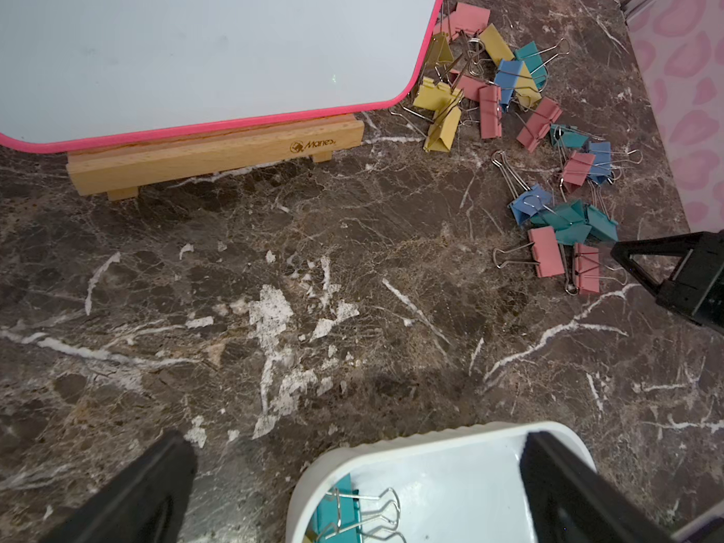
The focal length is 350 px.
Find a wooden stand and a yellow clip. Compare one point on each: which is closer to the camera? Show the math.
Wooden stand: pixel (114, 171), depth: about 20.1 cm
Yellow clip: pixel (443, 130), depth: about 34.9 cm
Compare the depths: 20.1 < 34.9
Closer to the camera: wooden stand
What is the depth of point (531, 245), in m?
0.386
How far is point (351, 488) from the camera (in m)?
0.243
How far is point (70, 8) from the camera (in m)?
0.158
